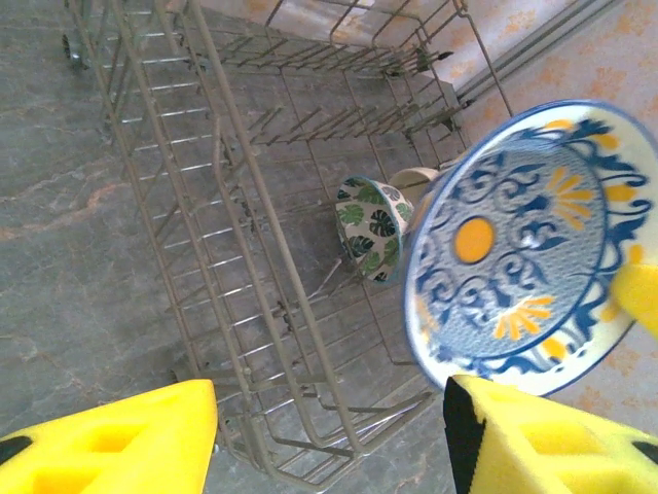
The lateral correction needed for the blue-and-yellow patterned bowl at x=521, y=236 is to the right.
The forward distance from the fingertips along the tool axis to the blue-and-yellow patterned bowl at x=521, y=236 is eleven centimetres.
